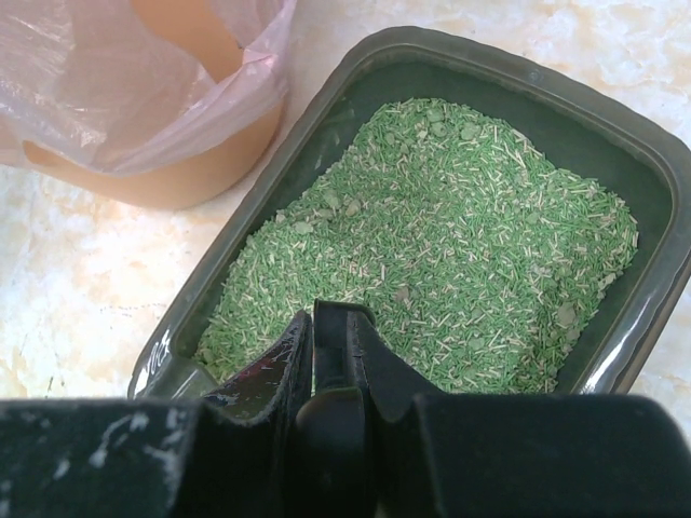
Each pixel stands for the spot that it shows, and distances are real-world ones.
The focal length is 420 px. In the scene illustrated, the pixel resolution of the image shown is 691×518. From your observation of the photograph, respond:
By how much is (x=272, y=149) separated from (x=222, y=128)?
12.6 cm

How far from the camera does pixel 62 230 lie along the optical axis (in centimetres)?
41.8

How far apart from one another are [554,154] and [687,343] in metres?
0.158

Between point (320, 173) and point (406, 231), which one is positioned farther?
point (320, 173)

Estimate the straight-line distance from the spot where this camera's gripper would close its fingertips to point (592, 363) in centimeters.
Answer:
14.5

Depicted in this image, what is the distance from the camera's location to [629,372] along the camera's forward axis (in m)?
0.208

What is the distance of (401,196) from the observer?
0.332m

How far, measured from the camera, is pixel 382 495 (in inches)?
2.57

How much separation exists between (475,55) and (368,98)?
0.105 metres

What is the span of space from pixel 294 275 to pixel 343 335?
185 mm

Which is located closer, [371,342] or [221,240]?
[371,342]

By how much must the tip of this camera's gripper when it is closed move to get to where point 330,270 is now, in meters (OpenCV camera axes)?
(-0.006, -0.015, 0.151)

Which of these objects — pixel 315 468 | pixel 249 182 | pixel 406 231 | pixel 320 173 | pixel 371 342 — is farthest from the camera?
pixel 249 182

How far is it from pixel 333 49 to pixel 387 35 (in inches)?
6.30

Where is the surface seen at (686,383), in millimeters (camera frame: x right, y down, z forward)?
(228, 81, 280)

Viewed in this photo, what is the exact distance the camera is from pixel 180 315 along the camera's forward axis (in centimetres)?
27.3

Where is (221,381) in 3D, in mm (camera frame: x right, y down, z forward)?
(-94, 90, 320)

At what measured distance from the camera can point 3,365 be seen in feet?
1.299

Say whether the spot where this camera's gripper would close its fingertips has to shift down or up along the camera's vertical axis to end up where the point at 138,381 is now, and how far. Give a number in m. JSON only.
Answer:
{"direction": "down", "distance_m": 0.057}

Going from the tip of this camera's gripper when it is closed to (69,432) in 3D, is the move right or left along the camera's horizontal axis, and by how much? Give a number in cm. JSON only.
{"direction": "left", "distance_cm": 1.8}

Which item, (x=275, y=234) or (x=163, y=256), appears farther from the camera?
(x=163, y=256)

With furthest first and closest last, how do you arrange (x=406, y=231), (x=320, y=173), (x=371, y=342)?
(x=320, y=173) → (x=406, y=231) → (x=371, y=342)

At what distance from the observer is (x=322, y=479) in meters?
0.070

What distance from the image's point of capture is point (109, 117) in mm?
241

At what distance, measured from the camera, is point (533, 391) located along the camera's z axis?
27.7cm

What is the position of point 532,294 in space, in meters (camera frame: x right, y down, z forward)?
(0.132, 0.022, 0.298)

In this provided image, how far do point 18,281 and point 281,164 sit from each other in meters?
0.328
